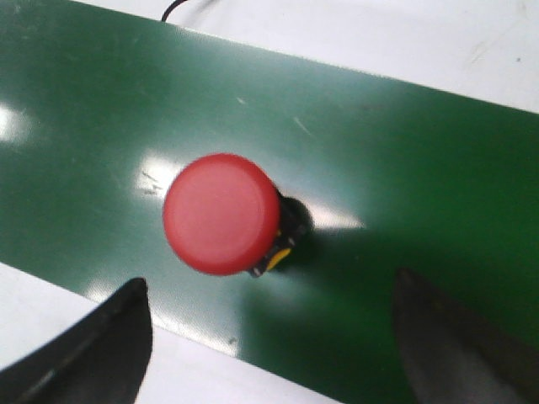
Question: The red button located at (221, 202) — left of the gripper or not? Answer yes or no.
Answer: Yes.

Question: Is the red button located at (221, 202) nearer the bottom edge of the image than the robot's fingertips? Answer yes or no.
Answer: No.

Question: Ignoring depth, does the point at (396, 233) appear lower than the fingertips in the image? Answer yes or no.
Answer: No.

